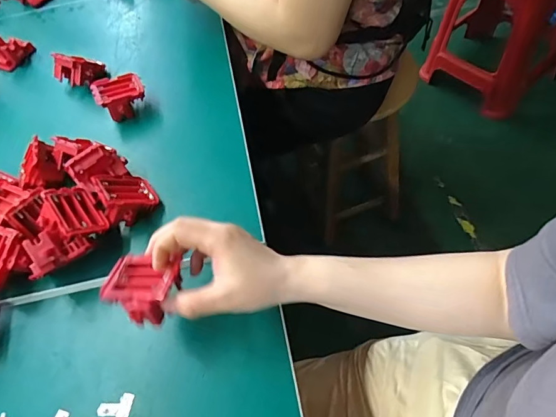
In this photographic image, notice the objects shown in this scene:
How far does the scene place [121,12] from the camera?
0.732 m

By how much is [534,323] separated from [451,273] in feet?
0.307

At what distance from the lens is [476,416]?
375mm

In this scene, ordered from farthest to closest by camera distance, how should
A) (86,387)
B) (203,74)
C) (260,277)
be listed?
(203,74), (86,387), (260,277)

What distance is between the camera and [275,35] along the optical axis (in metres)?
0.526

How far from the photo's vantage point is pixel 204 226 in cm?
36.0

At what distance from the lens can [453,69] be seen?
149.7 cm

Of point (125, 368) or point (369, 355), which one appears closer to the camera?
point (125, 368)

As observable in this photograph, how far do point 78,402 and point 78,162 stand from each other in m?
0.248

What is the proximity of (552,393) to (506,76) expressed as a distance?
5.482 ft

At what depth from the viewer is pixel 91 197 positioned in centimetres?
46.0

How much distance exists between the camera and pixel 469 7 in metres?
1.827

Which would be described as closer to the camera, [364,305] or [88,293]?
[364,305]

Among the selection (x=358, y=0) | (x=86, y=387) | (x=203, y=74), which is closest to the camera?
(x=86, y=387)

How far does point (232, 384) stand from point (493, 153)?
4.378 ft

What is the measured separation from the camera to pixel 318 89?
672mm

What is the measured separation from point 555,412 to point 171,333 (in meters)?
0.319

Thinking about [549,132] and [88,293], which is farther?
[549,132]

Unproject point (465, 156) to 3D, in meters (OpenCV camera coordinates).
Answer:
(0.656, -0.181, 1.404)

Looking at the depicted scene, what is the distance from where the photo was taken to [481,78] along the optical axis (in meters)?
1.449

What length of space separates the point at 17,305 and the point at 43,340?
0.058m

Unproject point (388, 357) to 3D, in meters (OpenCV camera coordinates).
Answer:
(0.136, 0.184, 0.490)

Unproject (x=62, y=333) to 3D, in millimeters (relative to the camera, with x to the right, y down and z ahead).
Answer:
(-223, 129, 417)
